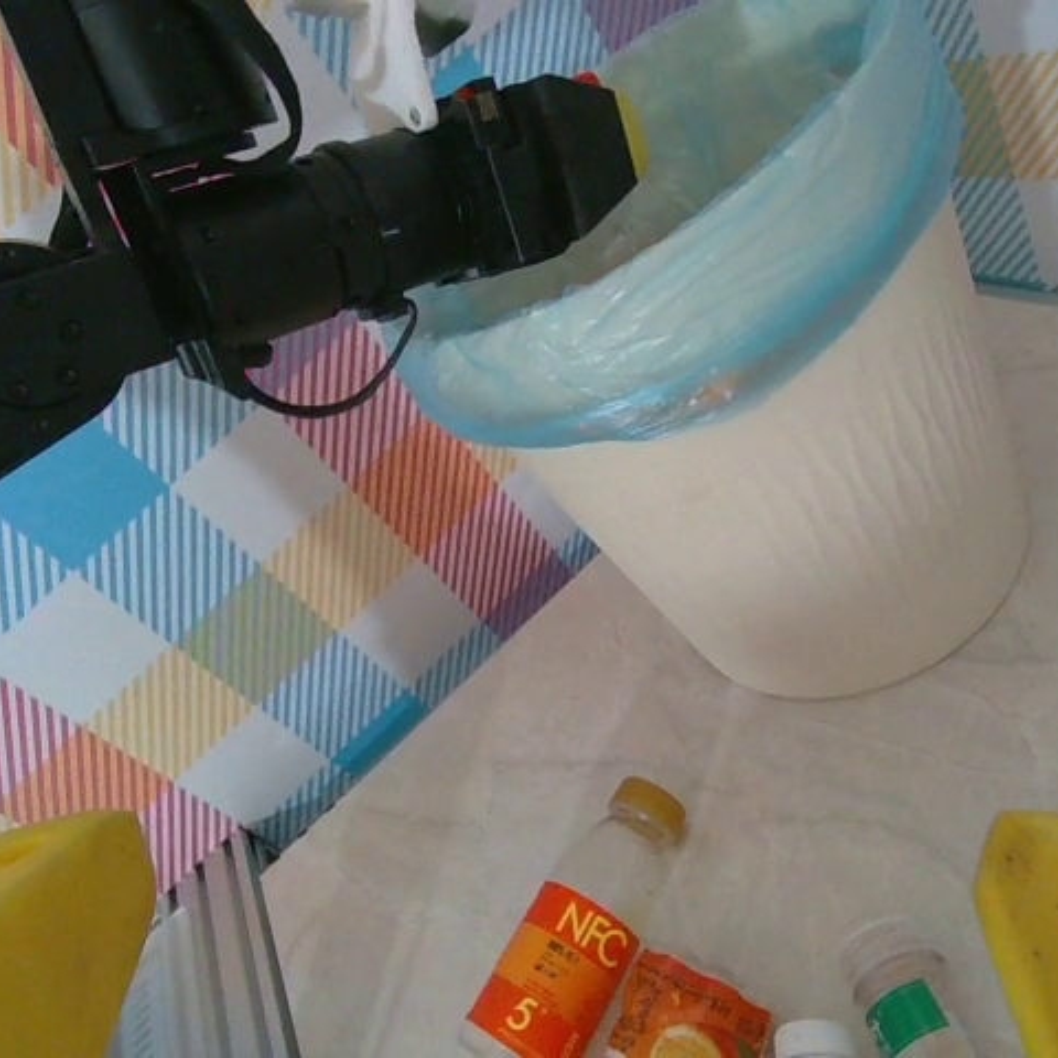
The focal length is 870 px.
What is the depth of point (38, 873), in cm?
7.5
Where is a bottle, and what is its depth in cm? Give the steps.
Position in the image: (893, 968)
Edge pixels: (860, 1009), (942, 983)
Apparent size = sqrt((942 - 860)^2 + (1009 - 983)^2) = 86 px
Actual size ≈ 3.3 cm
Depth = focal length * actual size / apparent size = 870 * 3.3 / 86 = 33.4 cm
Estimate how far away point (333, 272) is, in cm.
29.8
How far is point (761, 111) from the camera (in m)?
0.470
